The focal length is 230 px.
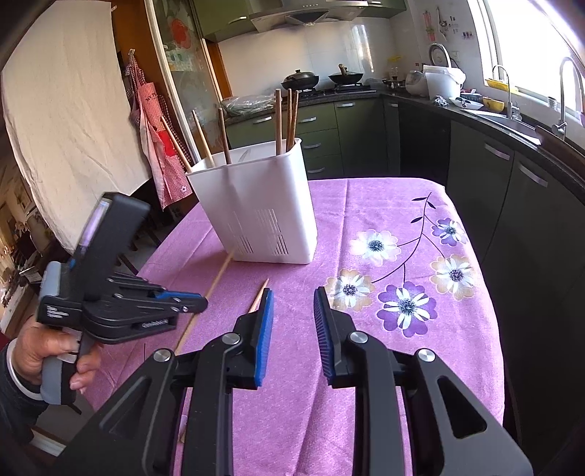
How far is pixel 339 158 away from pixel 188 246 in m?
1.625

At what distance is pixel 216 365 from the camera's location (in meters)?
0.067

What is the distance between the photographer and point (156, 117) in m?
0.966

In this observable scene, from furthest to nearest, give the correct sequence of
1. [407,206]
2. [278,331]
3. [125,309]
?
1. [407,206]
2. [278,331]
3. [125,309]

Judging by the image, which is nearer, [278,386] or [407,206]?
[278,386]

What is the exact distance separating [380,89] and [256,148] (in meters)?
1.854

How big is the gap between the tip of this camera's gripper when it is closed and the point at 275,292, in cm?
15.9

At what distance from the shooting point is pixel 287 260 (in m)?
0.312

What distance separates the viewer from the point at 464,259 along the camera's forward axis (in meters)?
0.240

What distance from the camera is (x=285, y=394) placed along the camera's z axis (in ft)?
0.598

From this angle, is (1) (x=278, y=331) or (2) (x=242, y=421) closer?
(2) (x=242, y=421)

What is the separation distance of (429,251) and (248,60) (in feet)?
7.424

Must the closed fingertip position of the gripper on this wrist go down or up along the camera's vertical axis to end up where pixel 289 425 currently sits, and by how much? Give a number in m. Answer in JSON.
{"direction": "down", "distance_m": 0.132}

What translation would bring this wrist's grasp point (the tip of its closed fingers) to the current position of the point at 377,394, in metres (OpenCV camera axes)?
(0.024, 0.008, -0.078)

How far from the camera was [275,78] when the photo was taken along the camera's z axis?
5.642 ft

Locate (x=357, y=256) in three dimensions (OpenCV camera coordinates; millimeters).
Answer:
(92, 21, 298)

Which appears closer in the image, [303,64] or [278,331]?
[278,331]

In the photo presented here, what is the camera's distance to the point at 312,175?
1.875 metres

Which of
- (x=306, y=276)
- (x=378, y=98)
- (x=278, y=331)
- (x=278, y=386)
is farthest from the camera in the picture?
(x=378, y=98)

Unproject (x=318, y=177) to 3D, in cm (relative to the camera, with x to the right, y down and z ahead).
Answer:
(24.2, -55.3, 188.0)

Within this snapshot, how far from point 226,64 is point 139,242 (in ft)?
6.689

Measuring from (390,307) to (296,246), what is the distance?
13.8 cm

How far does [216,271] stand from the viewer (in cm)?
34.2

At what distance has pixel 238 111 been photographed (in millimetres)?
1558

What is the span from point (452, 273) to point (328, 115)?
1.630 m

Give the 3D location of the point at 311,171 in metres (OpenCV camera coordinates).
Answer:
(0.177, -0.591, 1.847)

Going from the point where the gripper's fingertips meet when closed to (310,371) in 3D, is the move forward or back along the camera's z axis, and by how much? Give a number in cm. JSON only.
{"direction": "forward", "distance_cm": 6.7}
